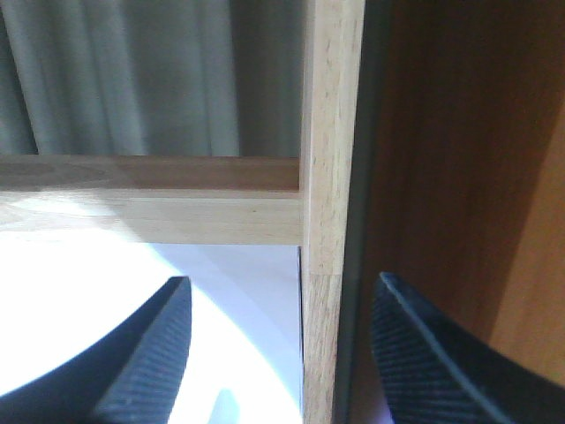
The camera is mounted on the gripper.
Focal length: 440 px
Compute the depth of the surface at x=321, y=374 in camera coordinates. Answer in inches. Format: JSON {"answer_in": 8}
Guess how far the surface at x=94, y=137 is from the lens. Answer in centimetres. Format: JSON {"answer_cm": 63}
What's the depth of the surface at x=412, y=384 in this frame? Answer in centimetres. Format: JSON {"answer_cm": 9}
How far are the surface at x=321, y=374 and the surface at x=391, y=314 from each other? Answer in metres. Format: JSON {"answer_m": 0.12}
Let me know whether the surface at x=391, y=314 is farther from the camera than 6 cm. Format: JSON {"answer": true}
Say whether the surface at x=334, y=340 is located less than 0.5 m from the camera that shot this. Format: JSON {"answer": true}
